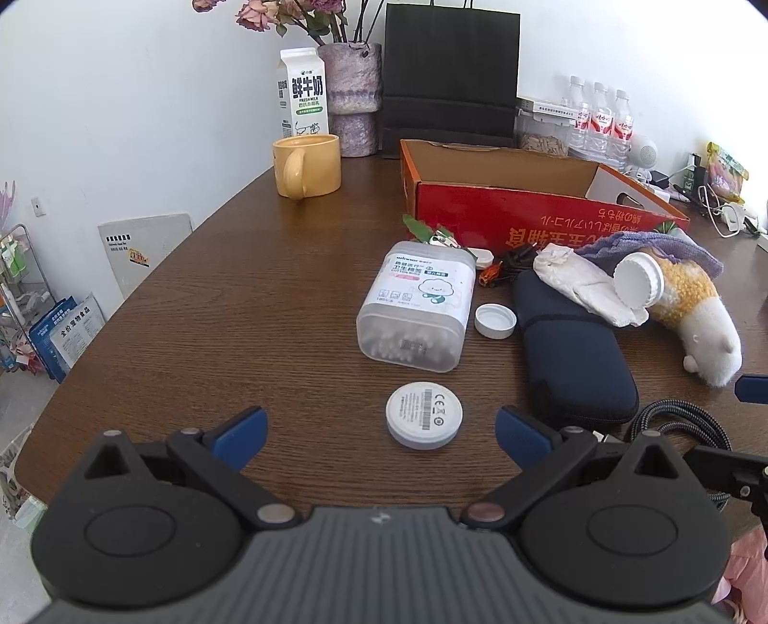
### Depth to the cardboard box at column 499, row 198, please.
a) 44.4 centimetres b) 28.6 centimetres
b) 28.6 centimetres

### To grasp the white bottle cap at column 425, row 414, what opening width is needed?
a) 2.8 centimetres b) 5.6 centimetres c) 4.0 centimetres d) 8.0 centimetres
c) 4.0 centimetres

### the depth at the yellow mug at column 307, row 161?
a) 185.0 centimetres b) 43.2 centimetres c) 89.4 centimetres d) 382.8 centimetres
b) 43.2 centimetres

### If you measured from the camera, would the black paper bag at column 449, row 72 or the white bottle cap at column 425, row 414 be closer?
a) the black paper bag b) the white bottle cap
b) the white bottle cap

